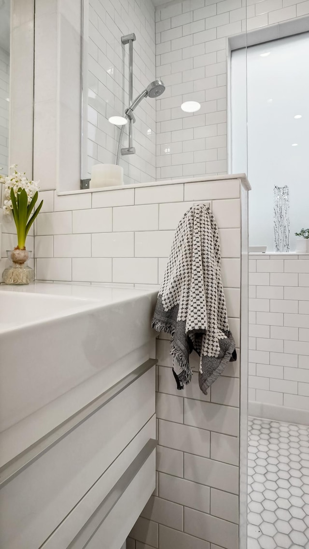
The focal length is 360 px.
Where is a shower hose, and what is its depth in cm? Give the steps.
Position in the image: (120, 143)
Opposite edges: (116, 165), (126, 114)
Span in the image = √((126 - 116)² + (165 - 114)²) = 52 px
Physical span ≈ 25.9 cm
Distance = focal length · physical span / span in the image = 360 · 25.9 / 52 = 179.3 cm
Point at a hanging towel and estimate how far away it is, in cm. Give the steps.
Position in the image: (196, 301)
Opposite edges: (192, 207), (204, 393)
Span in the image = √((204 - 192)² + (393 - 207)²) = 186 px
Physical span ≈ 59.8 cm
Distance = focal length · physical span / span in the image = 360 · 59.8 / 186 = 115.7 cm
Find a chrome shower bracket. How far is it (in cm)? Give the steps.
Position in the image: (130, 112)
Opposite edges: (130, 35), (130, 153)
Span in the image = 153 - 35 = 118 px
Physical span ≈ 60.9 cm
Distance = focal length · physical span / span in the image = 360 · 60.9 / 118 = 185.8 cm
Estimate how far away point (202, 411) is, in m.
1.281
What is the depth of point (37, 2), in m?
1.656
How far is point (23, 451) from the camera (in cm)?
75.5
